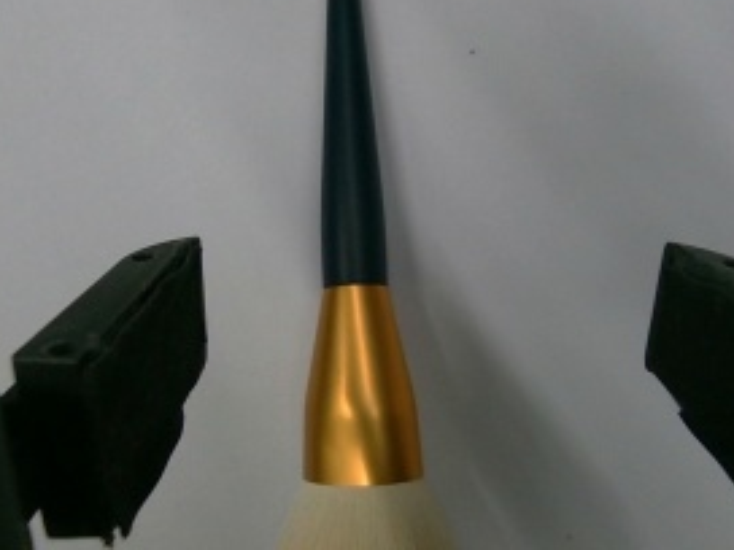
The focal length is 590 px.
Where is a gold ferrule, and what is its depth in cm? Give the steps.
Position in the image: (362, 440)
Opposite edges: (362, 287), (362, 483)
Span in the image = 483 - 287 = 196 px
Actual span ≈ 4.5 cm
Distance from the camera = focal length * actual span / span in the image = 590 * 4.5 / 196 = 13.5 cm
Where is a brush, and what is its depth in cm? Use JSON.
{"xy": [368, 508], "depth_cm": 12.7}
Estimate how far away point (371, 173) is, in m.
0.155
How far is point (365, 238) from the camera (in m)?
0.149
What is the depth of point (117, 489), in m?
0.068
